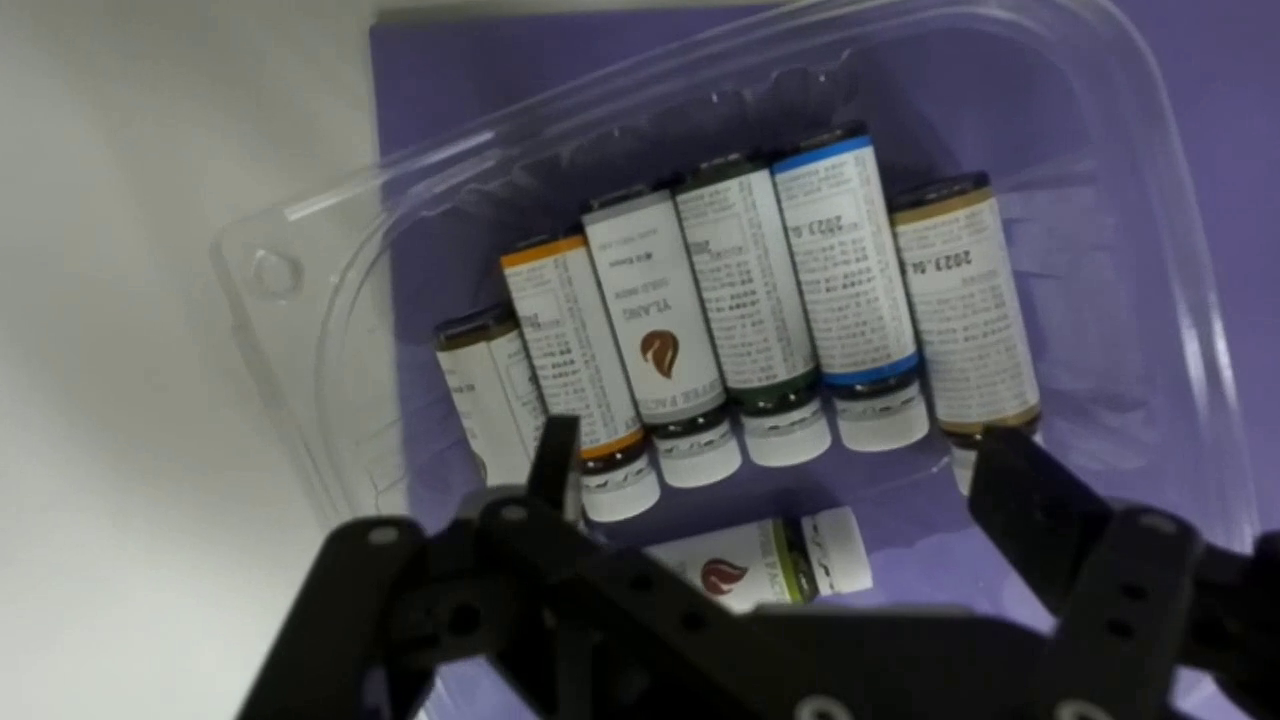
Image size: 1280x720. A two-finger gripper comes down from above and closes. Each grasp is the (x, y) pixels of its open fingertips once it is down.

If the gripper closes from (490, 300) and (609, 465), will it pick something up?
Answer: No

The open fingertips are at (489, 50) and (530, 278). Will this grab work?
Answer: No

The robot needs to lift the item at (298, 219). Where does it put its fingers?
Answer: [[351, 154], [399, 363]]

